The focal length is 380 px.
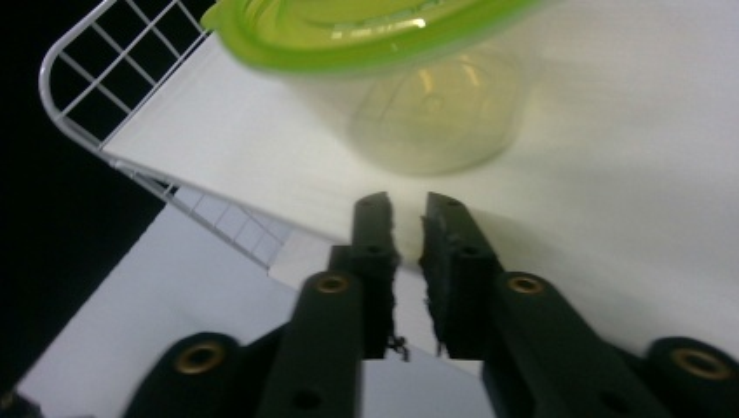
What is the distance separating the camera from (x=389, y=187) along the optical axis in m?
0.137

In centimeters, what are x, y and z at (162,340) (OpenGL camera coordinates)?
(-21.3, -13.7, -38.9)

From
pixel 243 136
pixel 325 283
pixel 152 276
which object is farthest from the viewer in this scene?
pixel 152 276

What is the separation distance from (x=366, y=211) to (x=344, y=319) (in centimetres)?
4.0

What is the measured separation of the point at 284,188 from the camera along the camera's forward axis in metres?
0.154

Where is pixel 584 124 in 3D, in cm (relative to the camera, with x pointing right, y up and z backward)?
(8.1, 3.2, -14.2)

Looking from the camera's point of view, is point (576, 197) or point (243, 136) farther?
point (243, 136)

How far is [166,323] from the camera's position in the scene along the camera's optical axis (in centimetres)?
39.9

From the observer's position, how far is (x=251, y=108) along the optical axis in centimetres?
19.6

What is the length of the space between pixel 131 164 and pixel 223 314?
0.713ft

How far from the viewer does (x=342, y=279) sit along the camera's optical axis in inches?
2.94

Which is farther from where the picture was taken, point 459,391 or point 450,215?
point 459,391

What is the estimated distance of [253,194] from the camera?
16.1 centimetres

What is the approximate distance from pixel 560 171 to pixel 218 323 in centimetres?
35.2

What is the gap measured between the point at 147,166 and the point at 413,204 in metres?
0.151

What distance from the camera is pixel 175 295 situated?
0.416 metres

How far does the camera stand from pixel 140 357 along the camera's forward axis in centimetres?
38.7
